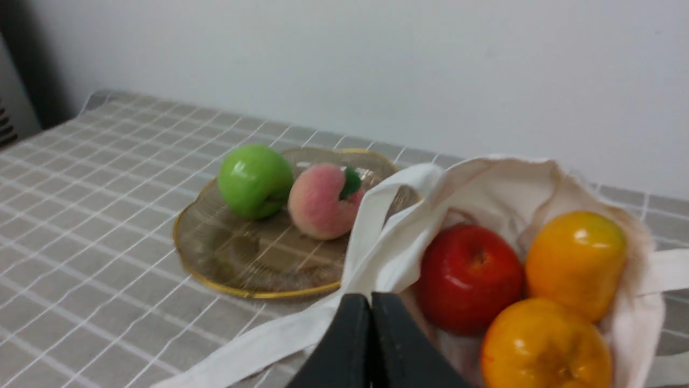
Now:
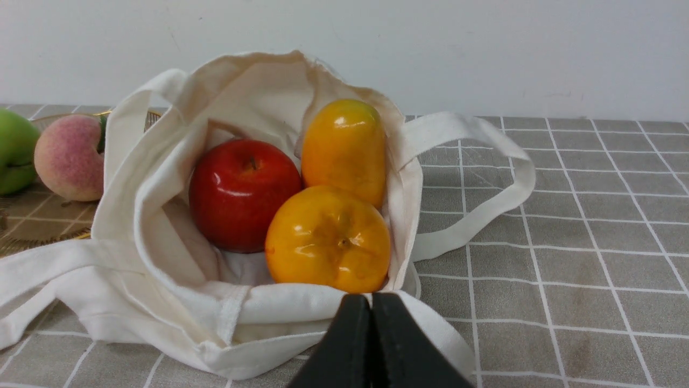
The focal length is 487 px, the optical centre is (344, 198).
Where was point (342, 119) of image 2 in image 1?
[584, 234]
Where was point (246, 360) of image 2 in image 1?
out of view
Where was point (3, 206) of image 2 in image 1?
[257, 229]
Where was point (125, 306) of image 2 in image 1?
hidden
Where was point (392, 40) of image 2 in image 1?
[635, 117]
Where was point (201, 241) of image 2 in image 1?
[421, 316]
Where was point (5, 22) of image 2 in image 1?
[271, 58]
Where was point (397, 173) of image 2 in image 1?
[631, 298]
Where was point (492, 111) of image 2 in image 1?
out of view
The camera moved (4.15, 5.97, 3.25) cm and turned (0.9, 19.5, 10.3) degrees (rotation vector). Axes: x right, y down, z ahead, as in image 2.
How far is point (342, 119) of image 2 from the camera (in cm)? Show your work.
In image 1: (584, 234)
Lens distortion: small
Corrected for the turn = (584, 234) rotated by (-0.9, -19.5, -10.3) degrees = (405, 213)
Parallax in y = 213 - 119 = 94 px
Pixels from centre = 213 - 198 = 15 px
Depth = (focal length * move down - pixels from centre * move ahead) / parallax = (487 * 5.97 - 15 * 3.25) / 94 = (2907.39 - 48.75) / 94 = 2858.64 / 94 = 30.4 cm
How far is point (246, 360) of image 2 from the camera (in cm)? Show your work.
In image 1: out of view, so can't triangulate
Estimated depth ≈ 25.9 cm
